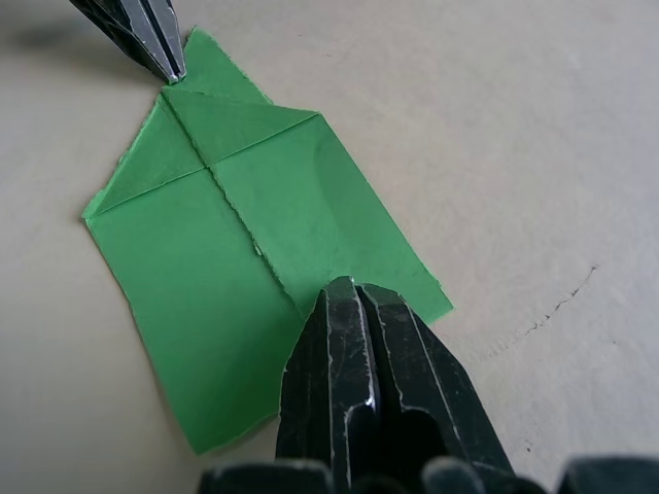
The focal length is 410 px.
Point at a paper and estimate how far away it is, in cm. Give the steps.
Position in the image: (237, 206)
Endpoints: (123, 289), (347, 155)
Apparent size = sqrt((347 - 123)**2 + (289 - 155)**2) = 261 px
Physical size ~ 7.4 cm
Distance from the camera = focal length * physical size / apparent size = 410 * 7.4 / 261 = 11.6 cm
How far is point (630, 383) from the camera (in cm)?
9.4
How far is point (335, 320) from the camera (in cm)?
7.4
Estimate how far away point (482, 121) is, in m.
0.132
